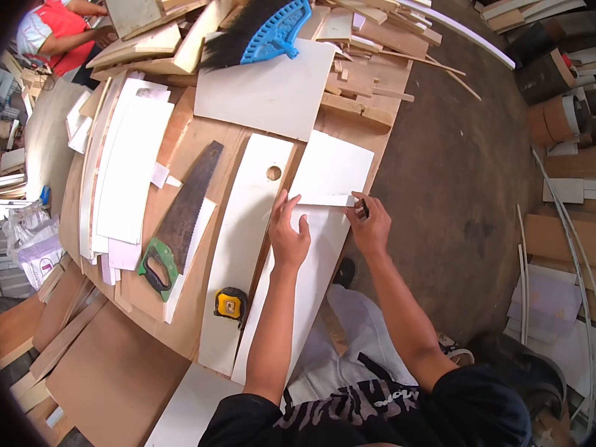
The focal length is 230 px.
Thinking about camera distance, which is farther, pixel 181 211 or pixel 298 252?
pixel 181 211

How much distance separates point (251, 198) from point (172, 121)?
0.350 meters

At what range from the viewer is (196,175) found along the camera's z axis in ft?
1.797

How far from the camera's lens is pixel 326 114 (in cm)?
53.3

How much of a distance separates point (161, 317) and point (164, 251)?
233 mm

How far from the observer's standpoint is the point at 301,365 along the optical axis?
603 mm

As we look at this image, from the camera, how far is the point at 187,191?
1.791ft

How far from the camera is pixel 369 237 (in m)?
0.455

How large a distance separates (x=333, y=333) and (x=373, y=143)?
117.2cm

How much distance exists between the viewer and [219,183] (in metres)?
0.576

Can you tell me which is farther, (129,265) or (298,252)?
(129,265)

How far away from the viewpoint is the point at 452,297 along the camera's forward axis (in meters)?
1.211

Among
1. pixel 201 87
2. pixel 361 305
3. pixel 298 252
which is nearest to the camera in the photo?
pixel 298 252

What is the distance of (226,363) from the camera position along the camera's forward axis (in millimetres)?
558

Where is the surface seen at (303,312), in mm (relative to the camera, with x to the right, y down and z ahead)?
(12, 219, 536)

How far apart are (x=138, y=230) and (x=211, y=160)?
0.287m

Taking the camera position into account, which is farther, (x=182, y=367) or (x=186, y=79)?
(x=182, y=367)

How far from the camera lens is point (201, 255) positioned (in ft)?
1.874

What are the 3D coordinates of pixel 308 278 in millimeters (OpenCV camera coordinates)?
(25, 133, 538)

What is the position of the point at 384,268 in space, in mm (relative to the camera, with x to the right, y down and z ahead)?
(173, 92, 433)

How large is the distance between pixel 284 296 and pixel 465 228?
4.473ft

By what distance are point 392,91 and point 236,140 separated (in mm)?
460

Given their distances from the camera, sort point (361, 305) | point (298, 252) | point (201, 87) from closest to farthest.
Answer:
point (298, 252)
point (201, 87)
point (361, 305)
